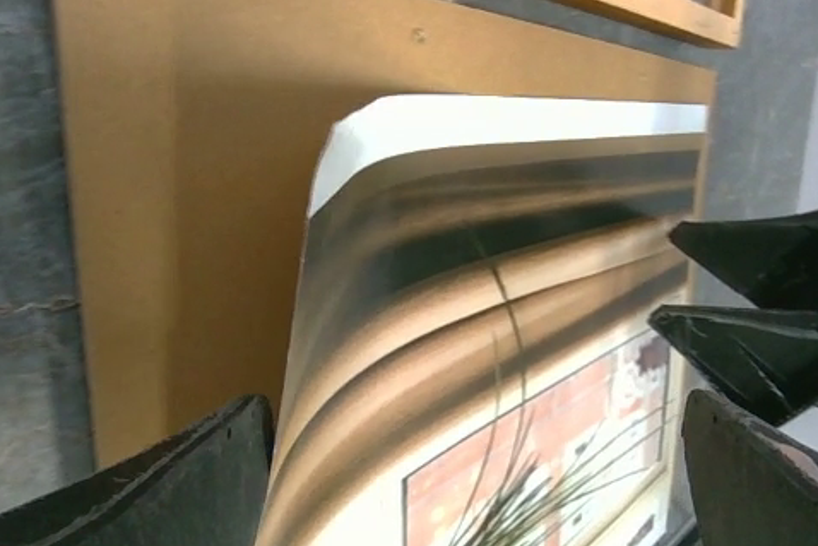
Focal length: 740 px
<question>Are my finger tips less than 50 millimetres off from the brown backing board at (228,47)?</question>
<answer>no</answer>
